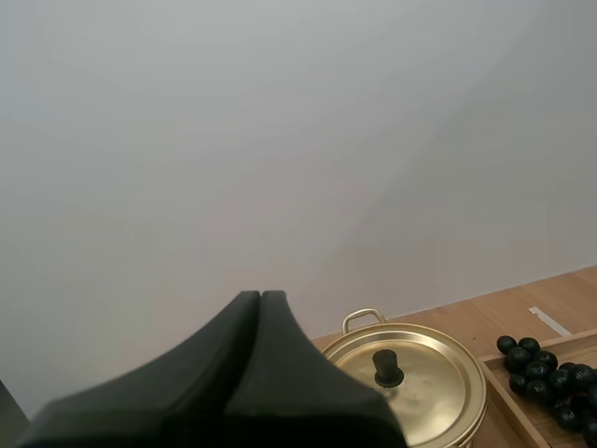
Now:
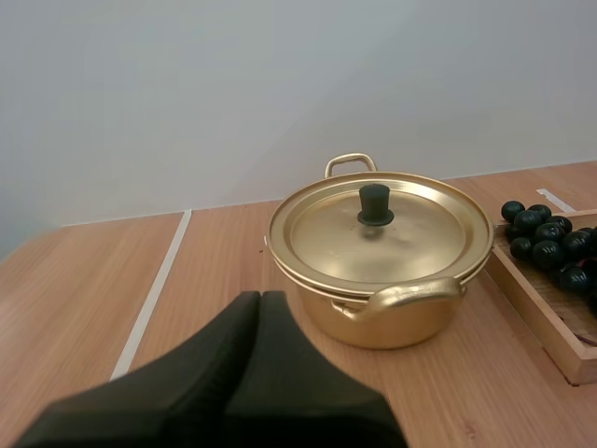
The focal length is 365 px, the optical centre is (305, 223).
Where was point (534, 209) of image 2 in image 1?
[523, 343]
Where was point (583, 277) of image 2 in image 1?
[572, 416]
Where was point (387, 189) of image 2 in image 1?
[394, 354]
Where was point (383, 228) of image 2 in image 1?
[397, 388]
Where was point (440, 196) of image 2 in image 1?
[441, 346]
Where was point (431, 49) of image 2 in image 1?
[413, 208]
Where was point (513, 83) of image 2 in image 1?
[487, 222]
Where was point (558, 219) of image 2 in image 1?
[544, 354]
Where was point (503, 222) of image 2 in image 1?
[500, 355]
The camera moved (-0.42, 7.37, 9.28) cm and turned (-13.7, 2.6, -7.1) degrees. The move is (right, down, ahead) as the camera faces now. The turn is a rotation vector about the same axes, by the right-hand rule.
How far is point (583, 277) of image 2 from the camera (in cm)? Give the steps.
Same point in image 1: (572, 416)
Lens distortion: small
With the camera's turn undone = (572, 416) rotated by (13.7, -2.6, 7.1) degrees = (506, 337)
Parallax in x = 506 - 583 = -77 px
Pixels from centre = 506 - 305 = 201 px
Depth = (focal length * move right - pixels from centre * move ahead) / parallax = (365 * (-0.42) - 201 * 9.28) / (-77) = (-153.3 - 1865.28) / (-77) = -2018.58 / (-77) = 26.2 cm
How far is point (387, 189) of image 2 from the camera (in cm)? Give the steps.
Same point in image 1: (394, 354)
Lens distortion: small
With the camera's turn undone = (394, 354) rotated by (13.7, -2.6, 7.1) degrees = (362, 269)
Parallax in y = 269 - 189 = 80 px
Pixels from centre = 269 - 223 = 46 px
Depth = (focal length * move down - pixels from centre * move ahead) / parallax = (365 * 7.37 - 46 * 9.28) / 80 = (2690.05 - 426.88) / 80 = 2263.17 / 80 = 28.3 cm
